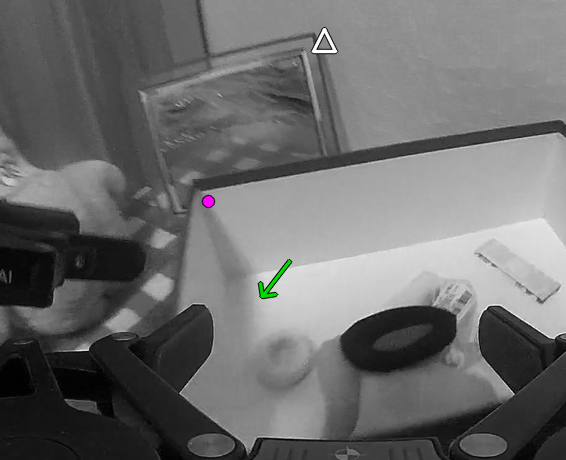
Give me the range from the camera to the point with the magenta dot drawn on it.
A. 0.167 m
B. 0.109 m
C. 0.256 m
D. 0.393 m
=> D.
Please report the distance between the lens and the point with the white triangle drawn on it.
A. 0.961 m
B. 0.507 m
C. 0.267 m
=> B.
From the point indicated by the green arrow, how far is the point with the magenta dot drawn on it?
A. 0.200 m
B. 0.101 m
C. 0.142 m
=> B.
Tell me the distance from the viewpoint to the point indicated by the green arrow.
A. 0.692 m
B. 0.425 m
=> B.
